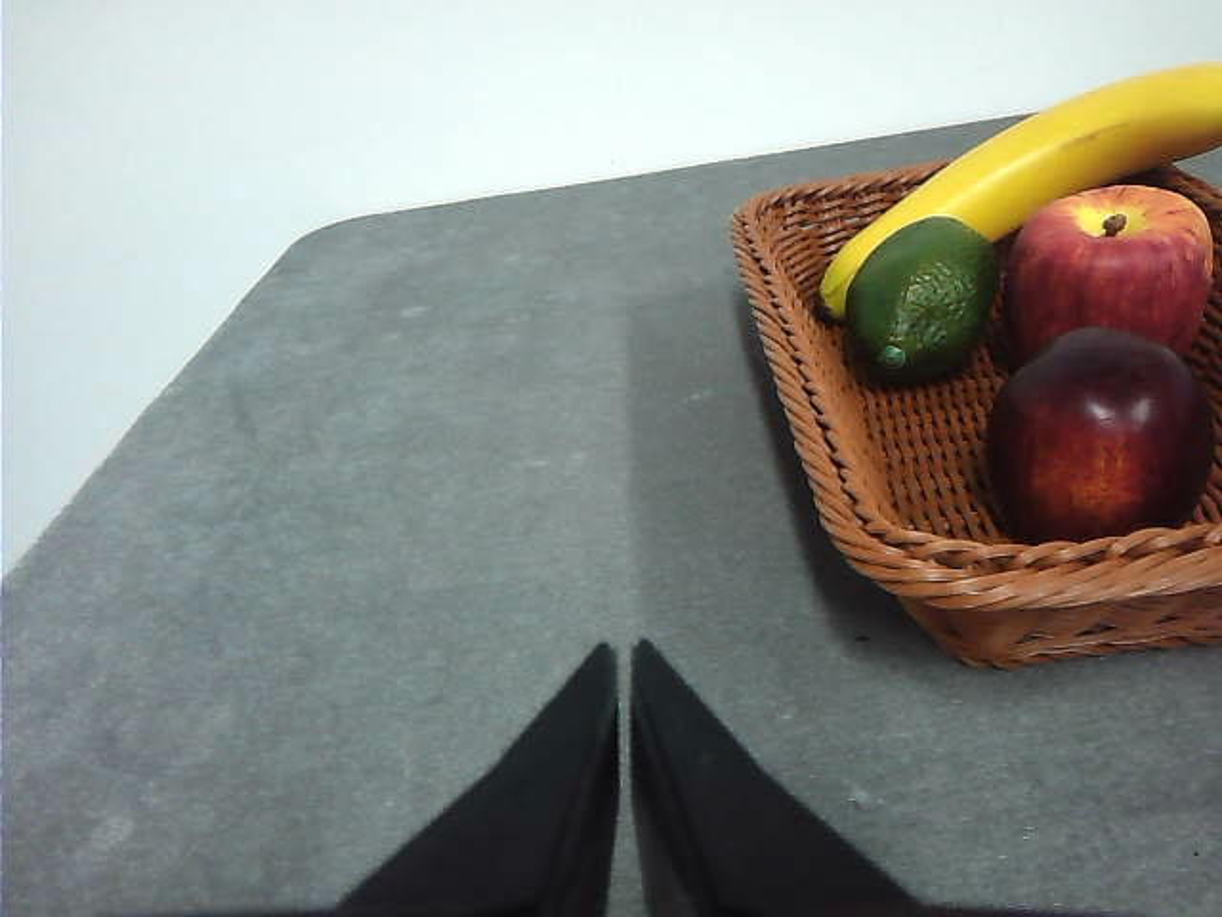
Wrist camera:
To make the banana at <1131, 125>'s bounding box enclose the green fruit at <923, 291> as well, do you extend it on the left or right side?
left
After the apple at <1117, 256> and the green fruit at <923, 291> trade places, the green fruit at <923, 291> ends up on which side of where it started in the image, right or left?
right
